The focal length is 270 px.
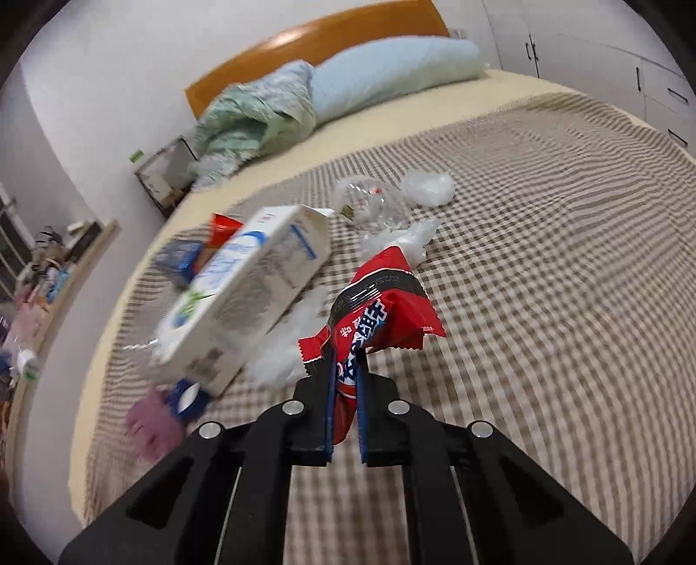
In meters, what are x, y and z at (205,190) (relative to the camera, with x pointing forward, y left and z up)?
(0.908, 0.561, 0.395)

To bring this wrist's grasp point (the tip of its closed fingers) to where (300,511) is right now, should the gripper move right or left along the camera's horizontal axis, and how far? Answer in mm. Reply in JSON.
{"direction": "left", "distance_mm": 34}

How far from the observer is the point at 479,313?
0.21 meters

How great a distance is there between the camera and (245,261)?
23.5 cm

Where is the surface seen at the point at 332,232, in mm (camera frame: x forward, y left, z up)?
(351, 18, 76)

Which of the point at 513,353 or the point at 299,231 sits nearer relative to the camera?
the point at 513,353

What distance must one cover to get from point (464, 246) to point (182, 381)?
1.153 feet

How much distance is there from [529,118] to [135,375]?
0.95 m

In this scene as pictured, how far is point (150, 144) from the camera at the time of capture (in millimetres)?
1331

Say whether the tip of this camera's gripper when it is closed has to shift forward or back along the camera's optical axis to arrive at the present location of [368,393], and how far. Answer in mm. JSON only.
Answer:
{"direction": "back", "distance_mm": 45}

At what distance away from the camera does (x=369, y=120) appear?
750 mm

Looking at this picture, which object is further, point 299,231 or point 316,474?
point 299,231

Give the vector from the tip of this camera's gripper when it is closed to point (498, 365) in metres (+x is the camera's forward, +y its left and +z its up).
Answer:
(0.041, -0.111, -0.020)

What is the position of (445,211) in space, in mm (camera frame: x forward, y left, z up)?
(309, -123, 97)

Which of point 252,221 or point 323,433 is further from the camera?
point 252,221

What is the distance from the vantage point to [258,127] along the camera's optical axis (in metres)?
0.77

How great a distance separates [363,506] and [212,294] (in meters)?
0.21

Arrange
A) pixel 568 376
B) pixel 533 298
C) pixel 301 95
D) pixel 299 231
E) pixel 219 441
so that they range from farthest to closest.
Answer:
pixel 301 95
pixel 299 231
pixel 533 298
pixel 568 376
pixel 219 441

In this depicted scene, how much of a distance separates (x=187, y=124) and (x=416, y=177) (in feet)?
6.01

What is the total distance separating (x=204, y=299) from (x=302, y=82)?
97.0cm

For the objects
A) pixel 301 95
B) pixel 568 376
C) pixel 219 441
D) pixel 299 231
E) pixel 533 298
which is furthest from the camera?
pixel 301 95

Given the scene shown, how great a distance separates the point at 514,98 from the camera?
0.54m

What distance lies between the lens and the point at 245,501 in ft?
0.13

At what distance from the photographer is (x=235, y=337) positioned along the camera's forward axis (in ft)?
0.78

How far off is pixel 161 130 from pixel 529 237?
2.13 meters

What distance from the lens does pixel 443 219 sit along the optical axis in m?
0.30

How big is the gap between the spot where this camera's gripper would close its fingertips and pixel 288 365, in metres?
0.10
